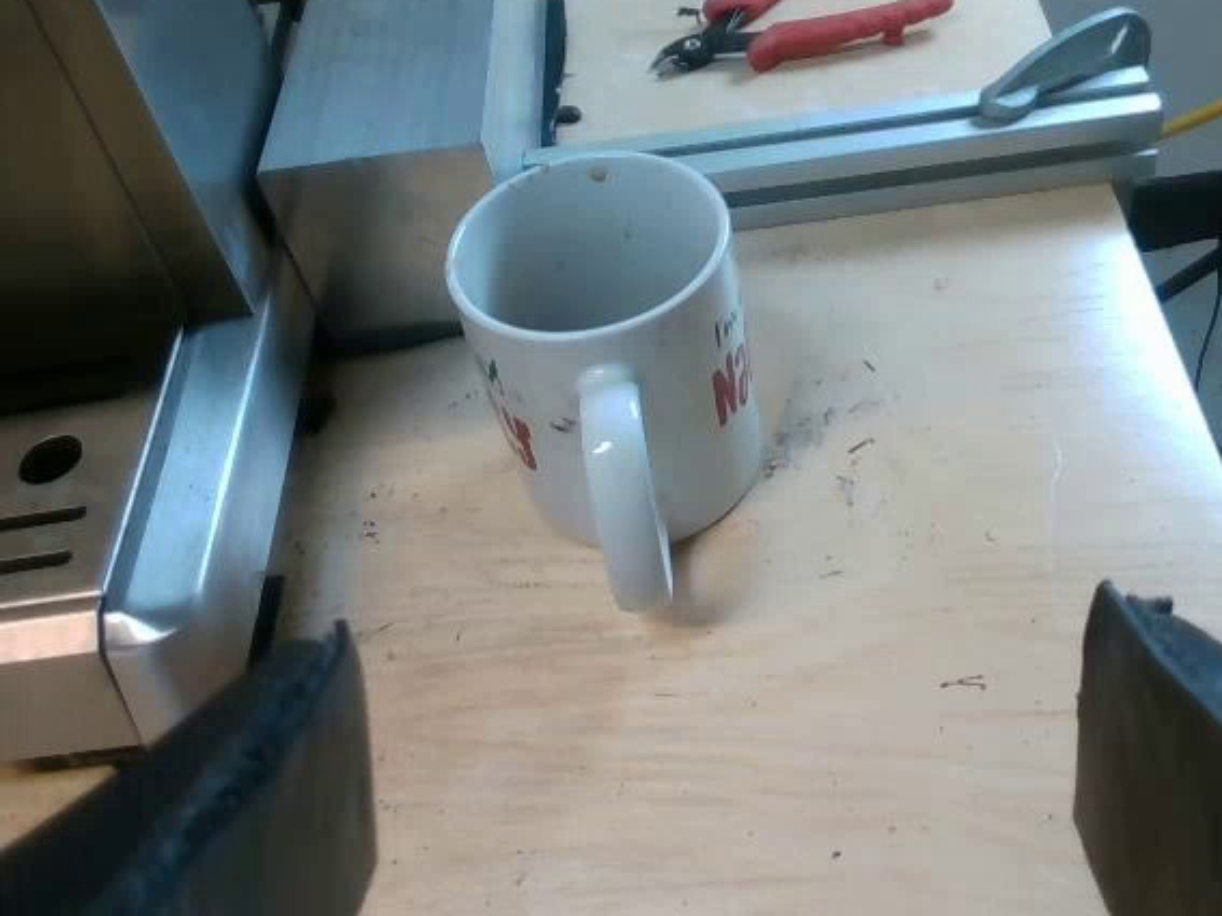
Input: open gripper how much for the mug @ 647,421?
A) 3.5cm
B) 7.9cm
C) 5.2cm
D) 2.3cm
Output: B) 7.9cm
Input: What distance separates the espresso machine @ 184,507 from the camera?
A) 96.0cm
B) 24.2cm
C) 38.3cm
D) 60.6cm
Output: C) 38.3cm
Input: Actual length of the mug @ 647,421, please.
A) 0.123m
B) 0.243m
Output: A) 0.123m
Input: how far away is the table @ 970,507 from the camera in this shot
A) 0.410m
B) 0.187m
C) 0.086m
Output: A) 0.410m
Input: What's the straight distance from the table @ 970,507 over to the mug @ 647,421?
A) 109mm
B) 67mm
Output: A) 109mm
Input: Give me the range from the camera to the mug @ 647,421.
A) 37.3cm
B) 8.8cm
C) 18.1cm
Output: A) 37.3cm
